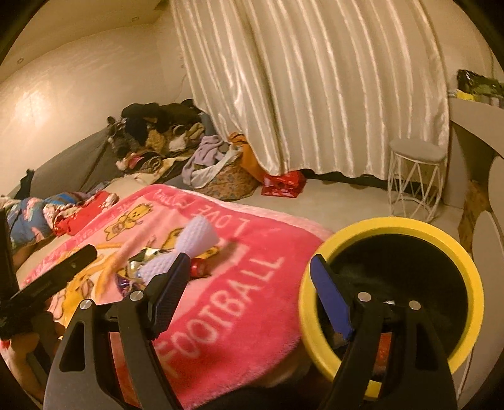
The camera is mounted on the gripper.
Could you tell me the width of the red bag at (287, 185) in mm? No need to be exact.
~183 mm
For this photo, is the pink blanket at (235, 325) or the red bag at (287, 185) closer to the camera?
the pink blanket
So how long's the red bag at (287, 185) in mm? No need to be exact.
~332 mm
